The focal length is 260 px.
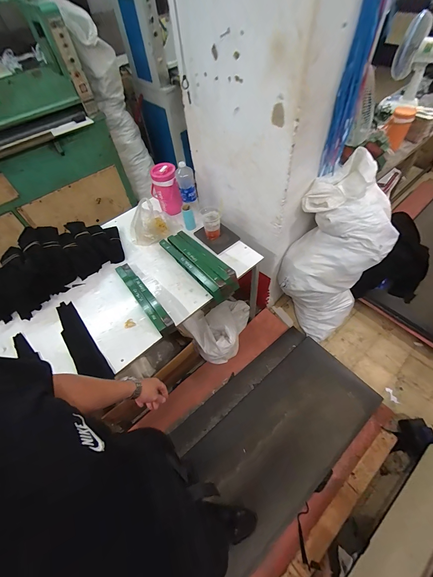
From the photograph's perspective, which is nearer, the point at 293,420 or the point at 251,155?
the point at 251,155

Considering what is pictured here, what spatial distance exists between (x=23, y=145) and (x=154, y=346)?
1401 mm

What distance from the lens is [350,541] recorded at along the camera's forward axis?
3.865 feet

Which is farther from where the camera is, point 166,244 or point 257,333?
point 257,333

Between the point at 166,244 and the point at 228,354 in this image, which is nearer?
the point at 166,244

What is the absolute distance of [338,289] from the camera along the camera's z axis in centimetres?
138.0

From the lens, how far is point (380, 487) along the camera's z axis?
4.222 feet

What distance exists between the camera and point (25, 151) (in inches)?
60.35

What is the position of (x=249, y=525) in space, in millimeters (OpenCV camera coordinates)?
(137, 986, 1062)

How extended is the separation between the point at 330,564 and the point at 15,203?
274.0 cm

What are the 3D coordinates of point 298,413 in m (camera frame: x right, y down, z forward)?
(0.440, 0.669, 1.361)

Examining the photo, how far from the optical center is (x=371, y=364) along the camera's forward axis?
164.5 centimetres

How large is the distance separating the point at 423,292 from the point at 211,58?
1.72m

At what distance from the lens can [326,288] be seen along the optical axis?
1391 millimetres

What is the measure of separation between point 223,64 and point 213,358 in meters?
1.42

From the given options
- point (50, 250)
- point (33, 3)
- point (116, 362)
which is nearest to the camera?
point (116, 362)

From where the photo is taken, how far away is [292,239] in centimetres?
142.7

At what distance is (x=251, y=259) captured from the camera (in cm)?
125.0

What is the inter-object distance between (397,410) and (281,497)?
0.84m

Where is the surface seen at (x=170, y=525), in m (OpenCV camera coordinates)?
(-0.100, 0.513, 0.552)

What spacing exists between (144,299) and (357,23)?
114.0 centimetres

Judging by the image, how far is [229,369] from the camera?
1574mm

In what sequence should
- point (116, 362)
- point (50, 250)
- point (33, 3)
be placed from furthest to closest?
point (33, 3) > point (50, 250) > point (116, 362)
